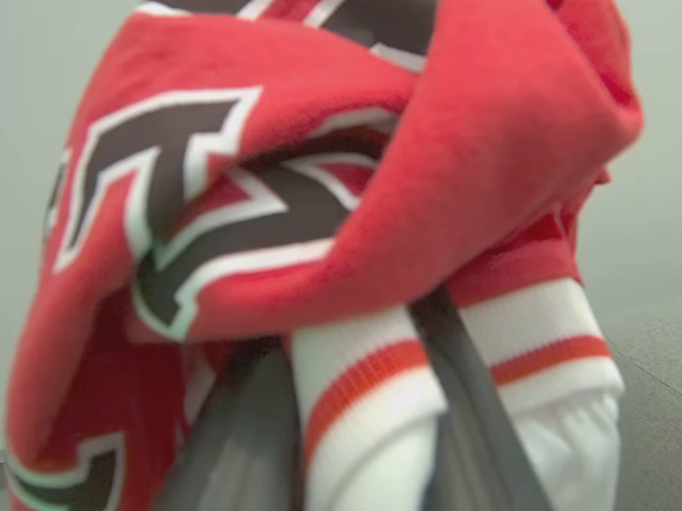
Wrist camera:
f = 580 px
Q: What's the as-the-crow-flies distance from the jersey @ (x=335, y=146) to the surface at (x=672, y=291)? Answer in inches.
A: 53.7 in
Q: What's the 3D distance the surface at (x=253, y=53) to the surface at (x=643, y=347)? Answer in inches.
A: 24.5 in
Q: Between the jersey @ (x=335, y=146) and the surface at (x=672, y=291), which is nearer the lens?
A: The jersey @ (x=335, y=146)
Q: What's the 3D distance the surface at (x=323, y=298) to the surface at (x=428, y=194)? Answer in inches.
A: 0.7 in
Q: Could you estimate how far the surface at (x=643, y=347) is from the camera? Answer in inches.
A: 23.4 in
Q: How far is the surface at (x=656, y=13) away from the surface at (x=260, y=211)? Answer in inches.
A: 43.3 in
